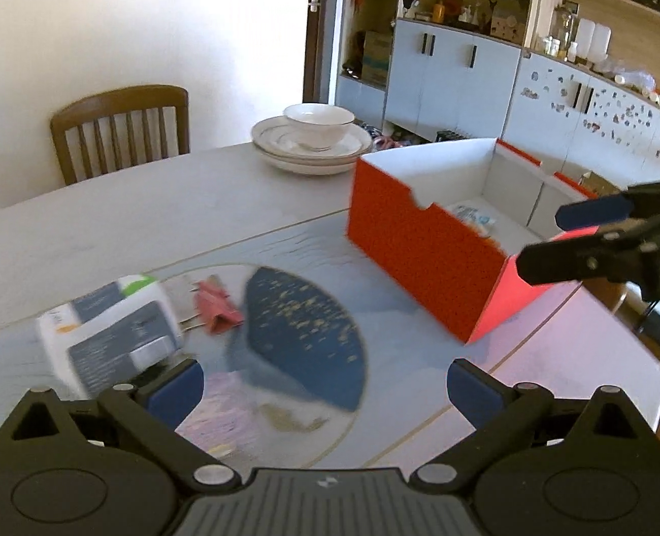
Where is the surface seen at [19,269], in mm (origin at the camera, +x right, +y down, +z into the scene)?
(-401, 0, 371)

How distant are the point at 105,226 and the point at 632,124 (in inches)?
79.42

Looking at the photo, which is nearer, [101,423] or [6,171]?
[101,423]

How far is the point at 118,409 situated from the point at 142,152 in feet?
4.097

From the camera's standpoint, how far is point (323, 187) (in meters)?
0.572

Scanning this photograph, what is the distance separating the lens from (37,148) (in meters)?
0.903

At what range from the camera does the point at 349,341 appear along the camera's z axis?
34.6 centimetres

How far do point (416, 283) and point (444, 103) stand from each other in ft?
7.234

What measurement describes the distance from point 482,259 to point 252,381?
0.219 meters

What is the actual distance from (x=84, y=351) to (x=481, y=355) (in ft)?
1.163

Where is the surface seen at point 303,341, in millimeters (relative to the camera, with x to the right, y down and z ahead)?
(-24, 67, 342)

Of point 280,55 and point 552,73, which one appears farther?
point 552,73

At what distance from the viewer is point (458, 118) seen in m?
2.162

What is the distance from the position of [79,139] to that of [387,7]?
8.155 ft

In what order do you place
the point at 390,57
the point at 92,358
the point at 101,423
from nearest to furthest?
the point at 101,423 → the point at 92,358 → the point at 390,57

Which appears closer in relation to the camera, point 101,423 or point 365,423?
point 101,423

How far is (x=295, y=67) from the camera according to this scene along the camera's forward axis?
1297 mm

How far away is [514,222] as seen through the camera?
21.40 inches

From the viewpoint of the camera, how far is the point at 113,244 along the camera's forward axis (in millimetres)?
424

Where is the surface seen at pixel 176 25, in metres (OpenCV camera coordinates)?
(-0.484, -0.775, 0.958)

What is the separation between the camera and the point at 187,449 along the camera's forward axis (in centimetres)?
6.6

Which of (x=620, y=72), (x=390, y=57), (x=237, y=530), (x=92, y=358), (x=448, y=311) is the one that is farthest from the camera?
(x=390, y=57)

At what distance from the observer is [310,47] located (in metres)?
2.872
